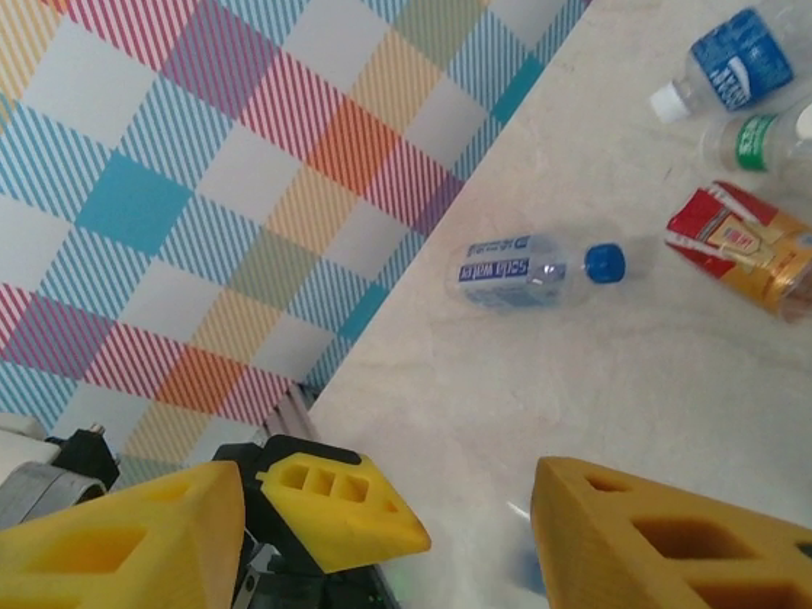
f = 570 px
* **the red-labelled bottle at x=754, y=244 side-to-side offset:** 9.1 in to the right
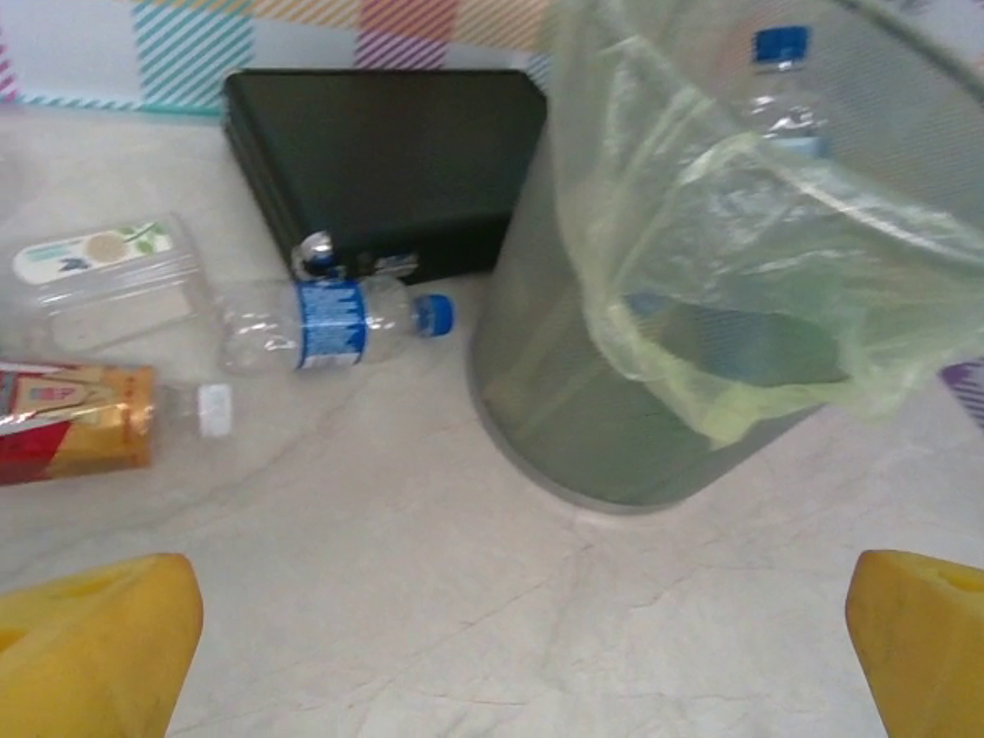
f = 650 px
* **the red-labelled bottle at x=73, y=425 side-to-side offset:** 8.6 in to the left
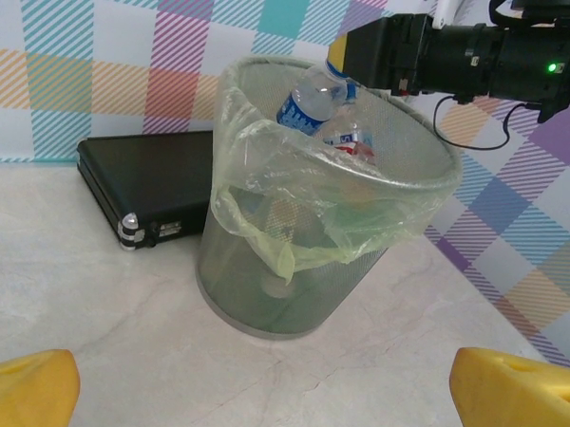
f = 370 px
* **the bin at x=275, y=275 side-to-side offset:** 0.7 in to the right
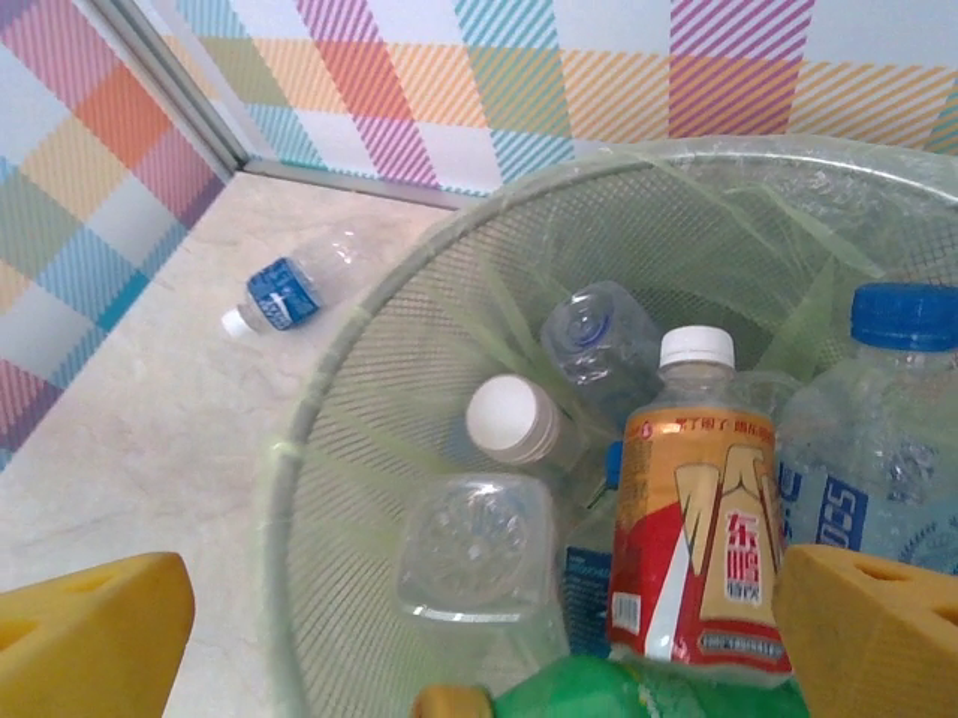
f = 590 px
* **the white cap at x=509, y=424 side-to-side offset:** 0.6 in to the right
